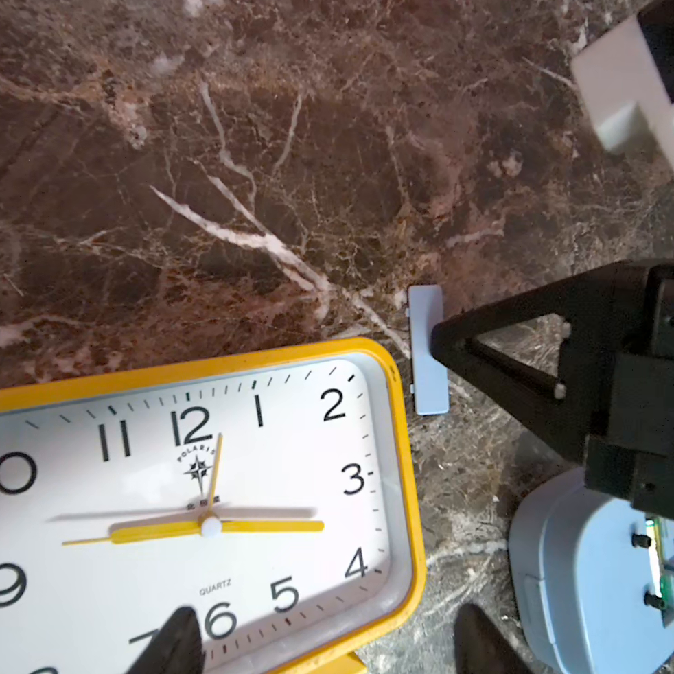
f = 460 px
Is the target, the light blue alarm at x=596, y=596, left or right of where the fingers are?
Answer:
right
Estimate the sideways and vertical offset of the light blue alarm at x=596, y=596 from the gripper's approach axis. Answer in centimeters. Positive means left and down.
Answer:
(-12.7, 9.7)
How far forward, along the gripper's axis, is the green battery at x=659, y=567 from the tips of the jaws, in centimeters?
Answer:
10.6
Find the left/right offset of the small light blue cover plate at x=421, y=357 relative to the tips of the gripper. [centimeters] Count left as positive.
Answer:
-4.8
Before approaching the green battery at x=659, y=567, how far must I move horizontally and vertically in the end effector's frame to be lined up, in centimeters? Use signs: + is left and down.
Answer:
(-17.3, 10.5)
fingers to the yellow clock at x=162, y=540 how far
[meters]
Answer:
0.067
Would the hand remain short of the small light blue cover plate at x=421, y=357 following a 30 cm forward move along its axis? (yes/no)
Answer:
No.
